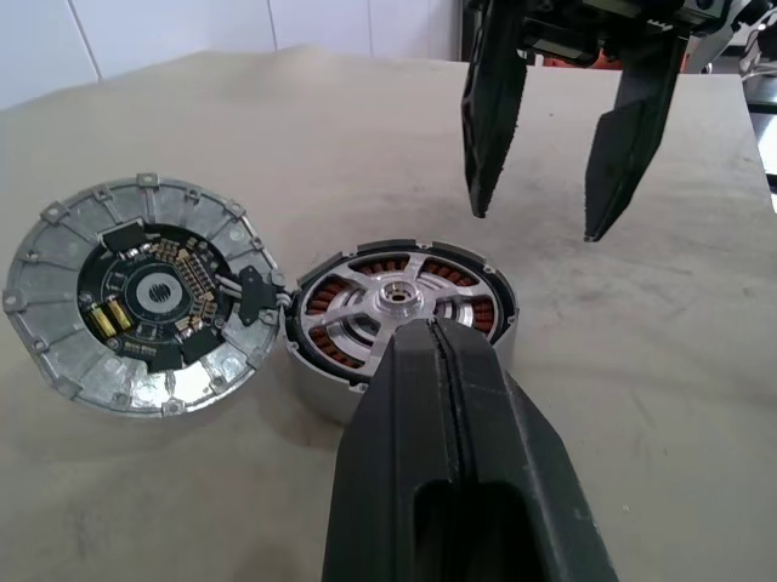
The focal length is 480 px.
I'd like to know the width of the ribbed silvery lid. Measure in cm.
7.8
nearer the camera? the grey cup or the ribbed silvery lid
ribbed silvery lid
